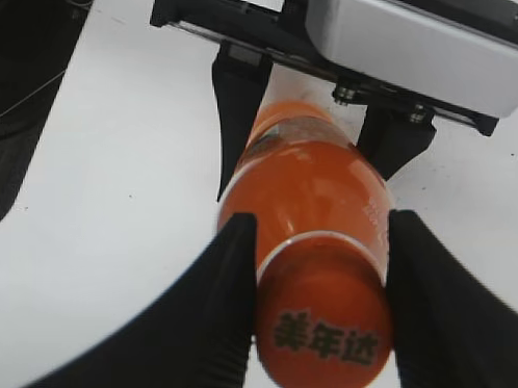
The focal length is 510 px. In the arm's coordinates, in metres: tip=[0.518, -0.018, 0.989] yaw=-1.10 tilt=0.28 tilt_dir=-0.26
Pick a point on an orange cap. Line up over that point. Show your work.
Orange cap: at (324, 327)
Going straight down, the gripper lands at: (325, 251)
Gap right in the picture ~ -0.005 m
Gap up in the picture ~ -0.006 m
Picture right, in the arm's axes = (cos(yaw), sin(yaw)) = (cos(-1.10), sin(-1.10)) = (0.454, -0.891)
Picture up, in the arm's axes = (-sin(yaw), cos(yaw)) = (0.891, 0.454)
Move = gap right * picture right + gap up * picture up = -0.005 * (0.454, -0.891) + (-0.006) * (0.891, 0.454) = (-0.008, 0.002) m
Goal = tip + move = (0.518, -0.018) + (-0.008, 0.002) = (0.510, -0.016) m
Distance to move = sqrt((-0.008)**2 + 0.002**2) = 0.008 m
Already lined up (within 0.02 m)? 0.008 < 0.02, so yes
